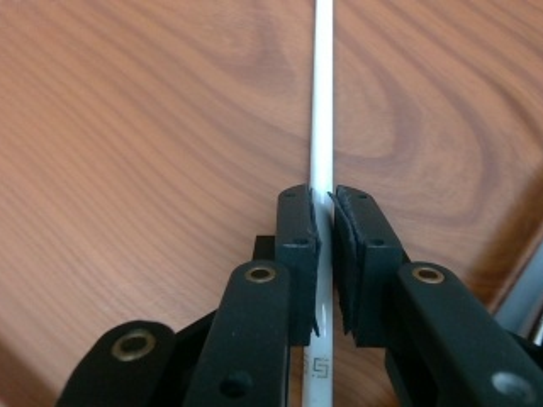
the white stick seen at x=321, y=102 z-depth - 12.0 centimeters
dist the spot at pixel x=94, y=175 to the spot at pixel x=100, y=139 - 1.2 centimeters
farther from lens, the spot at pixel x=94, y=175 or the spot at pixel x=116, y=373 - The spot at pixel x=94, y=175
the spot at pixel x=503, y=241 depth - 11.0 centimeters
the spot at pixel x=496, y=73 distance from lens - 12.4 centimeters
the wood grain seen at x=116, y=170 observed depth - 11.8 centimeters
